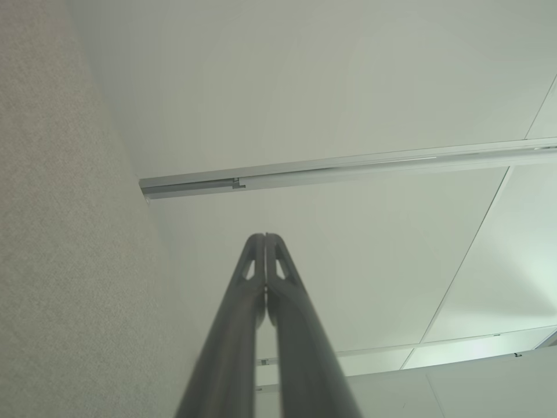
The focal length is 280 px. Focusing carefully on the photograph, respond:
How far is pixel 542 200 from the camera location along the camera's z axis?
81.1cm

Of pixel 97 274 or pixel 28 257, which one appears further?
pixel 97 274

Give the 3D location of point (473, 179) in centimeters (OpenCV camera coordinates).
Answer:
(54.8, -8.3, 80.1)

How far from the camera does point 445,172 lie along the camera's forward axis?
77.2cm

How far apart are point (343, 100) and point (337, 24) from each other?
0.150m

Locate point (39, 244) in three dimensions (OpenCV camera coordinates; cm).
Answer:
(-16.8, 2.5, 18.9)

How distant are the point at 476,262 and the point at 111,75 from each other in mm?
1162

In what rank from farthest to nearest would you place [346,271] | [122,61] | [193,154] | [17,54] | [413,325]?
1. [413,325]
2. [346,271]
3. [193,154]
4. [122,61]
5. [17,54]

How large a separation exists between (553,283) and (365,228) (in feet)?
2.752

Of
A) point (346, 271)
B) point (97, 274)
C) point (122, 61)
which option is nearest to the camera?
point (97, 274)

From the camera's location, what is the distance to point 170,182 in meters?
0.711

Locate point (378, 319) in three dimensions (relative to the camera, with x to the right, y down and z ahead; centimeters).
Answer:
(41.4, 45.8, 116.0)

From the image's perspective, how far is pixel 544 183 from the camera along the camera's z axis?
77.6cm

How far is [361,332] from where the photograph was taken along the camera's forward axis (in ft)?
3.936

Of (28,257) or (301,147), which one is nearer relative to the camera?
(28,257)

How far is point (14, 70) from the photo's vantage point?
0.188m

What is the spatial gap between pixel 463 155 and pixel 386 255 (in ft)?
1.249

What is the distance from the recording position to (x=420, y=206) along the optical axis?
843 mm

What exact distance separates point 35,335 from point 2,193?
0.094 metres

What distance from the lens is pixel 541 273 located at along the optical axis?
3.333ft

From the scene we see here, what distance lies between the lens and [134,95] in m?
0.571

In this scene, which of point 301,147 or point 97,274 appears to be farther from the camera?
point 301,147

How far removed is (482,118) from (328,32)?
1.477 ft
